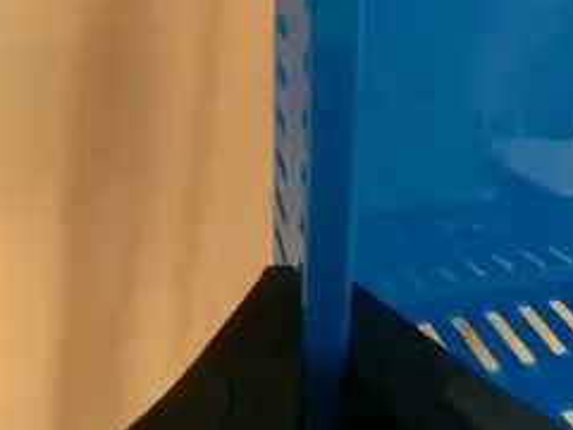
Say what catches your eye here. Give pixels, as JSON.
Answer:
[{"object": "blue basket", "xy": [302, 87]}]

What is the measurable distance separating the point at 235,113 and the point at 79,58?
0.213ft

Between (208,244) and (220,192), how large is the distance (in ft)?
0.071

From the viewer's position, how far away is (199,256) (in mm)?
313

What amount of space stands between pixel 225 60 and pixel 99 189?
0.234 ft

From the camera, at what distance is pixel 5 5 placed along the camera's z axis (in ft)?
0.884

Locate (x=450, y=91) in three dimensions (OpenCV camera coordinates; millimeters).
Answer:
(42, -32, 201)

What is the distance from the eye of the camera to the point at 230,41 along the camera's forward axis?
305 mm

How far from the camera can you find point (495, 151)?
0.211 m

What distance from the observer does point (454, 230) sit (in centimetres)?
21.4

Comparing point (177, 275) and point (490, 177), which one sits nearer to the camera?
point (490, 177)

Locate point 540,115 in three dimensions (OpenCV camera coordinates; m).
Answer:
(0.068, -0.027, 0.212)

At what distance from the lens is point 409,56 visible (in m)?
0.194

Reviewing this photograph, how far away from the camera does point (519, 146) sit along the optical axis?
0.699 feet

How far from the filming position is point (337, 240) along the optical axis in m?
0.086

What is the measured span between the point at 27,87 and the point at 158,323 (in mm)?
105

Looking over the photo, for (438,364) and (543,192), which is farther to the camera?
(543,192)

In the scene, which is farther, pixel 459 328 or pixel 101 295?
pixel 101 295
